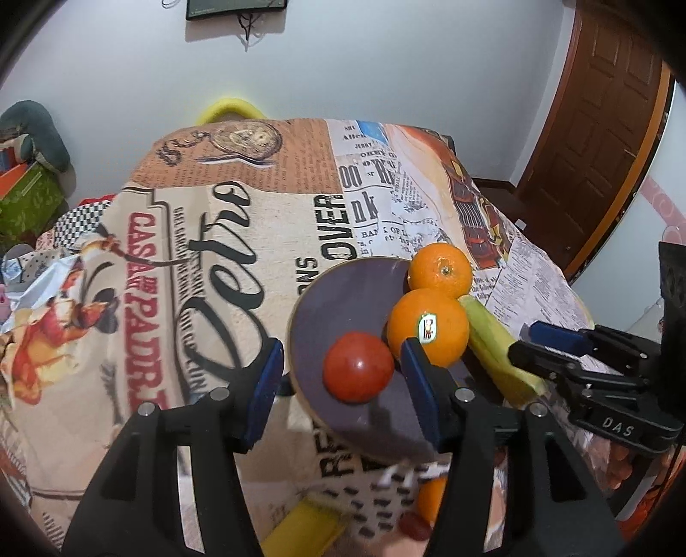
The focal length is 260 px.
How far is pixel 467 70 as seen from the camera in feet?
3.327

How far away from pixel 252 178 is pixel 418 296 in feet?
0.909

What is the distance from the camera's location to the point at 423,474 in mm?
147

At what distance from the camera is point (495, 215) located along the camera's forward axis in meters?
0.391

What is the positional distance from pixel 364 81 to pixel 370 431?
1.318m

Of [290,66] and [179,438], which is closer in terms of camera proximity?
[179,438]

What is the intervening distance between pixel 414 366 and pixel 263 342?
142 mm

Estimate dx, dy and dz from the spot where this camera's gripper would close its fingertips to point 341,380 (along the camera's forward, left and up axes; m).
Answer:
(0.025, 0.001, -0.030)

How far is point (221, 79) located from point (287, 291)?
1.092 meters

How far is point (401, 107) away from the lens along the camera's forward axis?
114.8 centimetres

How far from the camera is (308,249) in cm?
28.5

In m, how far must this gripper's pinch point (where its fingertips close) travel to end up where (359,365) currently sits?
0.033

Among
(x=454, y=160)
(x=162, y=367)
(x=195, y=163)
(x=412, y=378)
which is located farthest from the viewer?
(x=454, y=160)

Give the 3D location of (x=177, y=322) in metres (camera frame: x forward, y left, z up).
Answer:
(0.196, 0.146, -0.040)

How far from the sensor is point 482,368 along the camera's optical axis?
20.4cm

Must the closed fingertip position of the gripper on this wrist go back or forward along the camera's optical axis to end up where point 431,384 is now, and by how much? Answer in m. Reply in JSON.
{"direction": "back", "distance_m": 0.050}

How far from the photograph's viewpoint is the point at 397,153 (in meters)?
0.427

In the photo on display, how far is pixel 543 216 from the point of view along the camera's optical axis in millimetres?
1568

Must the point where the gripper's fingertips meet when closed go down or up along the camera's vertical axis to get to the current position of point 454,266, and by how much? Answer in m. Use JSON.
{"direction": "up", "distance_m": 0.044}

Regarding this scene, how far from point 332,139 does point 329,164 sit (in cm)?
8.4

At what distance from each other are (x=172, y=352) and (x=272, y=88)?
3.755ft

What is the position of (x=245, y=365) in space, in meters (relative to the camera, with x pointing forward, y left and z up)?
(0.185, 0.075, -0.068)

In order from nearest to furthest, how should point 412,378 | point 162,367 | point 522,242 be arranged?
point 412,378
point 162,367
point 522,242

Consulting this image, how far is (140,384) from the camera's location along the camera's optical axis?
0.149 meters

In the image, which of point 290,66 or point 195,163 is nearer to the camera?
point 195,163

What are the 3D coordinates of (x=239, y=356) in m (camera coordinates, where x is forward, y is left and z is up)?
(0.189, 0.082, -0.063)
